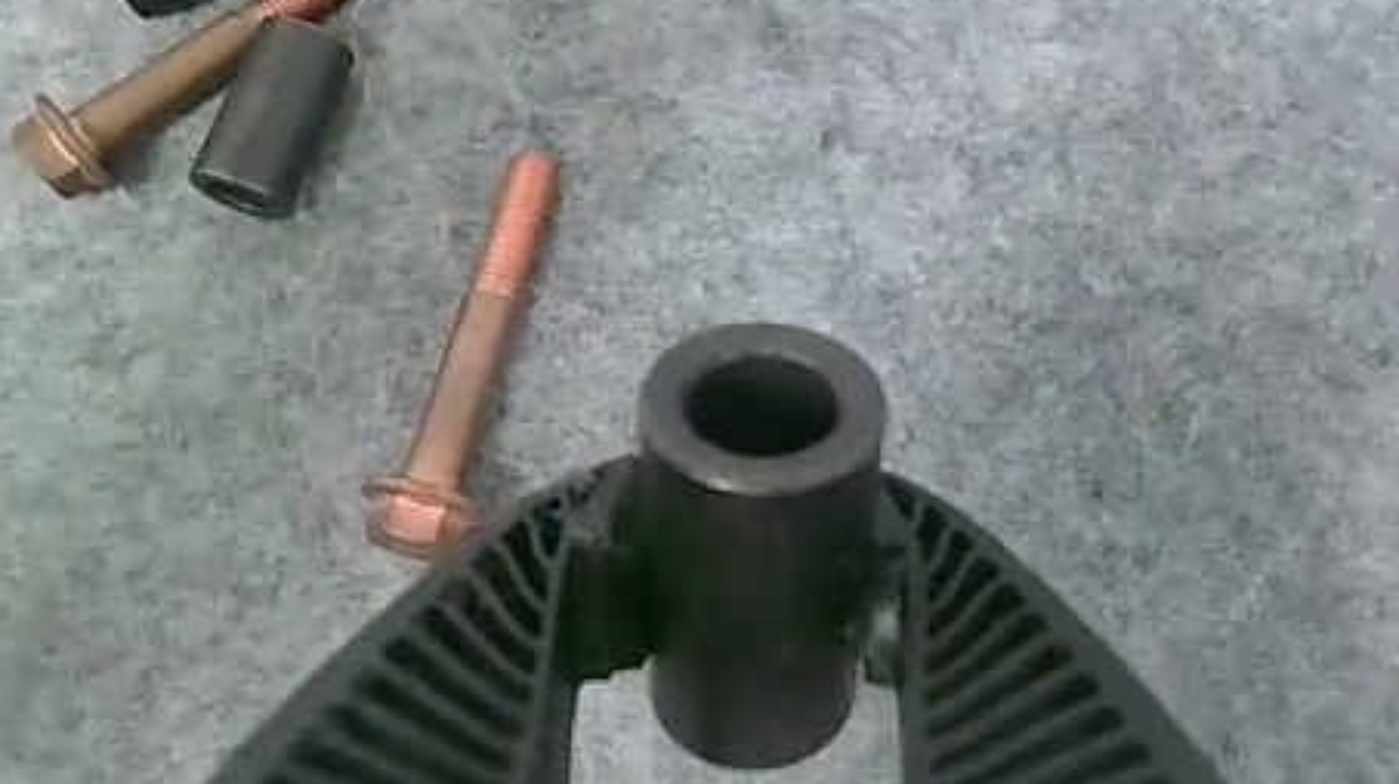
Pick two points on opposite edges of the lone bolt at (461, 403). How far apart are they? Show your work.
Actual span ~ 7.3 cm
Edge pixels: (399, 550), (558, 179)
Span in pixels = sqrt((558 - 399)**2 + (550 - 179)**2) = 404 px
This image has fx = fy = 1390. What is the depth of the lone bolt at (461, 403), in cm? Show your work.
Depth = focal length * actual span / span in pixels = 1390 * 7.3 / 404 = 25.1 cm
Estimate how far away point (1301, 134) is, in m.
0.27
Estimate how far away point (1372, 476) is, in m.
0.24
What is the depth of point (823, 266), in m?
0.26
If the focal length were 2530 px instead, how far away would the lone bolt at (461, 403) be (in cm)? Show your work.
Depth = focal length * actual span / span in pixels = 2530 * 7.3 / 404 = 45.7 cm
